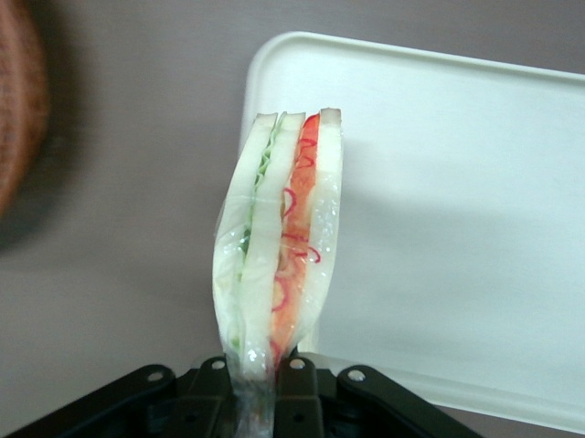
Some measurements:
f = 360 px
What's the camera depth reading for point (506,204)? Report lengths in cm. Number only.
25.9
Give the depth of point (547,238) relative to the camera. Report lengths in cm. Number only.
26.3
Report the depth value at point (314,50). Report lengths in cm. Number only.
24.4
